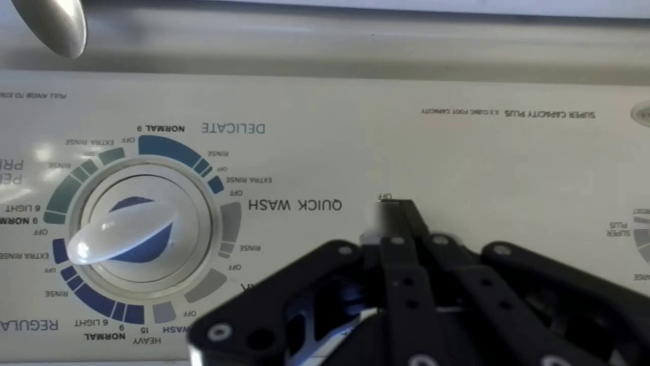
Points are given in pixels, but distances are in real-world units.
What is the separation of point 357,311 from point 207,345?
57mm

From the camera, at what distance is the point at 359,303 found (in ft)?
0.409

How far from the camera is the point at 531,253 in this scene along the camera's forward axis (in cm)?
12.0

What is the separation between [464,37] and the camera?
0.714ft

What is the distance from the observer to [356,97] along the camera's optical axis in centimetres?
20.0

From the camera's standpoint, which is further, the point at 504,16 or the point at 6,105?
the point at 504,16

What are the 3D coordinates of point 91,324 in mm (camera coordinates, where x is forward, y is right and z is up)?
(182, -115, -68)

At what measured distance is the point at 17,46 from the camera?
0.208 meters

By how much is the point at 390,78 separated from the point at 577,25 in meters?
0.110

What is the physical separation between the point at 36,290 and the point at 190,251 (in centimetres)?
7.6

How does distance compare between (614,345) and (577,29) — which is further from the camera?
(577,29)

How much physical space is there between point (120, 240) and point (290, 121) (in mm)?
96

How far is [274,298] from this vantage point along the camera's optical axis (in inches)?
3.80

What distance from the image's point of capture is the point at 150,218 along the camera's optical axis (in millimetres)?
157

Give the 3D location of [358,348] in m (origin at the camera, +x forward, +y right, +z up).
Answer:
(0.083, 0.007, -0.037)

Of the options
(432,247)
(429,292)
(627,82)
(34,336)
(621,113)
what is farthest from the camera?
(627,82)

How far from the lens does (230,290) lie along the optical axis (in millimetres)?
186
